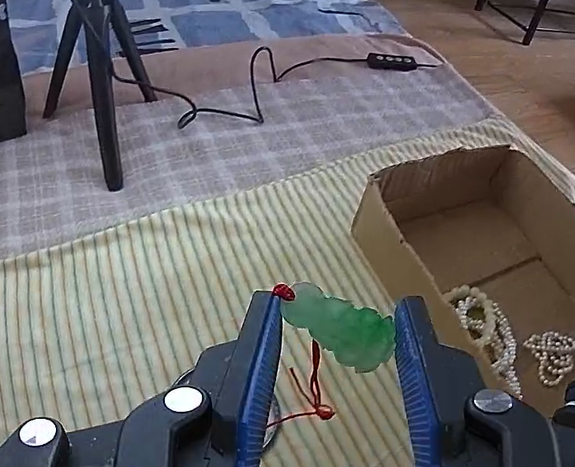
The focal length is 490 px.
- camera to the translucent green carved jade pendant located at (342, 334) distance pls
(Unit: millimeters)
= 119
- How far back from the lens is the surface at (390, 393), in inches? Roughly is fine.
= 12
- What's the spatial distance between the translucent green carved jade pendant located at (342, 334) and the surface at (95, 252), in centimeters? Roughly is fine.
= 28
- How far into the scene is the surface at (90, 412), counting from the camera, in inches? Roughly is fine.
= 10
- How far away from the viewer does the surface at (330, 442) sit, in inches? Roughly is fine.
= 11
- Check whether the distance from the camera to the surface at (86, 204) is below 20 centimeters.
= No
